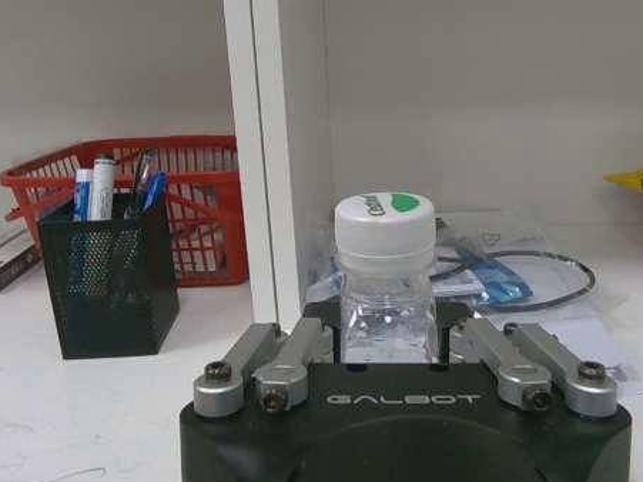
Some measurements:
Input: Of the green cap and the black cup, which sits deeper in the scene?
Output: the black cup
Input: Not the pixel distance, the real one: how far is the black cup from the green cap?
Output: 30.0 cm
Input: The black cup: how wide?
Output: 9.2 cm
